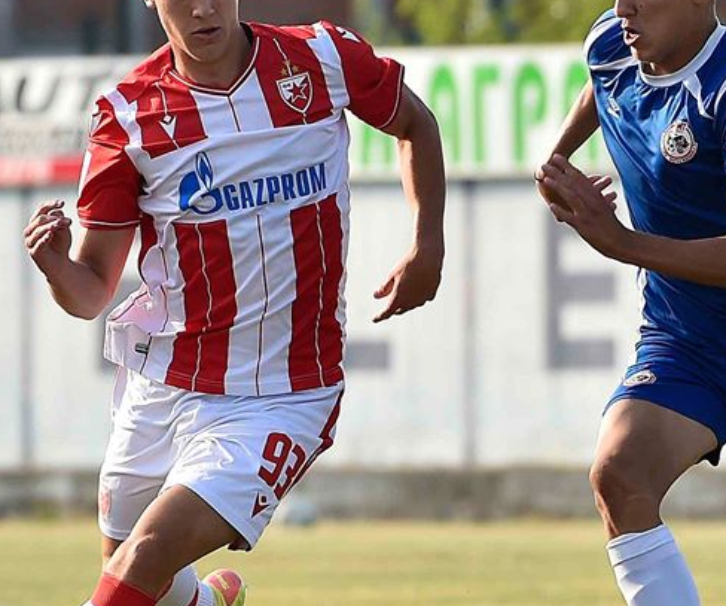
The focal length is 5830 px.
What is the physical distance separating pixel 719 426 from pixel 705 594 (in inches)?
511

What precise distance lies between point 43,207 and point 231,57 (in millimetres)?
718

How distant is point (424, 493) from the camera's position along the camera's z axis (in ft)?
142

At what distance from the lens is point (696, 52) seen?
14.0 metres

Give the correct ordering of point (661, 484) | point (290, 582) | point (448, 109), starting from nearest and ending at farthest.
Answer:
1. point (661, 484)
2. point (290, 582)
3. point (448, 109)

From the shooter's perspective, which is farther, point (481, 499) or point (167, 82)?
point (481, 499)

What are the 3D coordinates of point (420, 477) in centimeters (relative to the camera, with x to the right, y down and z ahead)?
(42, 129, 4323)

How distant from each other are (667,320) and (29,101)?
99.8ft

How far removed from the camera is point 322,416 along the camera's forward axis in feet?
47.7

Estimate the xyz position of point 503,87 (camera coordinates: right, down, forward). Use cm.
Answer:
(103, -158, 4267)

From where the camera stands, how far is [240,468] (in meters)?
13.9

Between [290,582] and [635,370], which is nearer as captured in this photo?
[635,370]

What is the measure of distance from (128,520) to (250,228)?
0.87 metres

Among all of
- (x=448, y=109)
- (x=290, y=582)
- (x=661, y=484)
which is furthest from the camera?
(x=448, y=109)

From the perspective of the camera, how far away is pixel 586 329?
42859mm

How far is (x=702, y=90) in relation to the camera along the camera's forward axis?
1382cm

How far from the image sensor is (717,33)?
13993 millimetres

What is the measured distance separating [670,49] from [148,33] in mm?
65860

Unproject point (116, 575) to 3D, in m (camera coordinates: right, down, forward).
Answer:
(-0.57, 0.64, 13.61)

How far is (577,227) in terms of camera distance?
43.2 ft

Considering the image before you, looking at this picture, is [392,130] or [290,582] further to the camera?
[290,582]

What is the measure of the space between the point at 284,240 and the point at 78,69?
29841 mm

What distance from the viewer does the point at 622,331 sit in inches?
1679
